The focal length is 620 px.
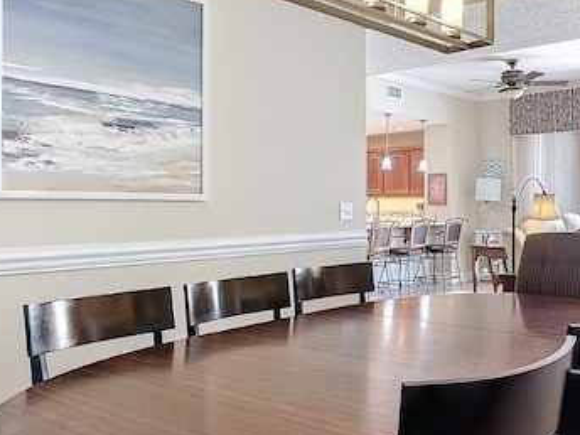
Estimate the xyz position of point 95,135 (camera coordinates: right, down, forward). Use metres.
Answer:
(-0.85, -0.37, 2.92)

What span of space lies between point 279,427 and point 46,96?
2074 mm

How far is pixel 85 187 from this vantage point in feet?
9.51

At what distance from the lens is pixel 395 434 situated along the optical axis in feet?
3.68

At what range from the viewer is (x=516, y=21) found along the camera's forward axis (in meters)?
4.02

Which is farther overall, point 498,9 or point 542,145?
point 542,145

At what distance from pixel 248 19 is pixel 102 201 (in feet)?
4.31

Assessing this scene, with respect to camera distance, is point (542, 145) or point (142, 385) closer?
point (142, 385)

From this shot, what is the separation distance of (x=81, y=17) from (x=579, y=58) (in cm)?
604

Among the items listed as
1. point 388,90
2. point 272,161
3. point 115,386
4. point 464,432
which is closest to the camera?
point 464,432

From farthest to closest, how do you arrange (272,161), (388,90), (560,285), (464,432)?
(388,90) → (272,161) → (560,285) → (464,432)

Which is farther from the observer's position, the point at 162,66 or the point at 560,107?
the point at 560,107

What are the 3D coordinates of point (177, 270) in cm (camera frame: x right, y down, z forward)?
(-55, 26, 325)

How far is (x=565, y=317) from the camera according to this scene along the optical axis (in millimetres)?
2136

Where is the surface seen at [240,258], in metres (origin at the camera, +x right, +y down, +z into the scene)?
(-0.26, 0.23, 3.51)

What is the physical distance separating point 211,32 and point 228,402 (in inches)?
94.7

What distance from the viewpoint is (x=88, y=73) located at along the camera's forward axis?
2876mm

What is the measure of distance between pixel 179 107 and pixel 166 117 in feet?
0.30

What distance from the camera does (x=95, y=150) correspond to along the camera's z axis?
2924 millimetres

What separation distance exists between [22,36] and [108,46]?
360mm

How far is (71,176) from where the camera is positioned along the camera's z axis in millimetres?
2862

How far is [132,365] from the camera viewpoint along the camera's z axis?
172 centimetres

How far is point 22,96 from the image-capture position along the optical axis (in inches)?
107
